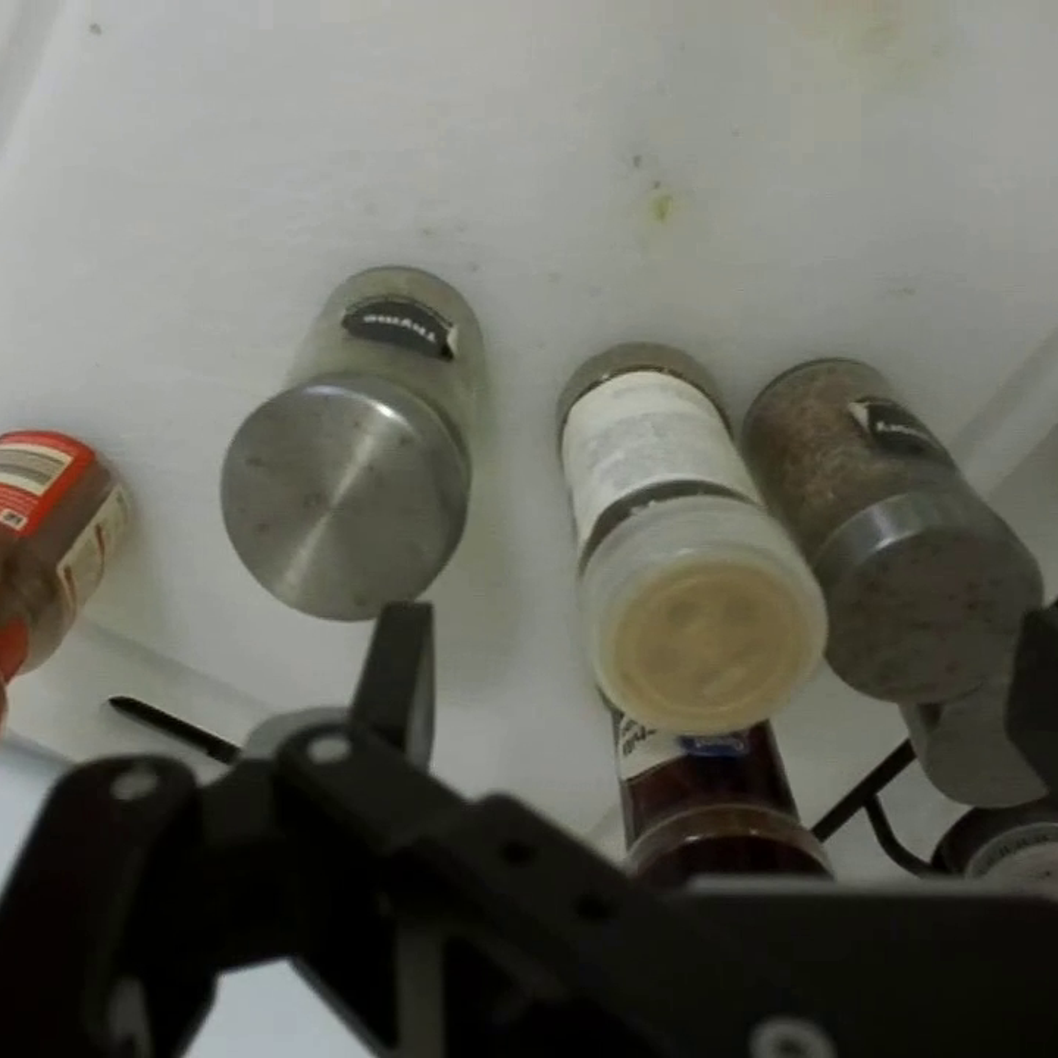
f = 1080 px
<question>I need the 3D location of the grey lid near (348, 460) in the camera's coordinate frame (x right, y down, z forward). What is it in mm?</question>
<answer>[-30, -13, 191]</answer>
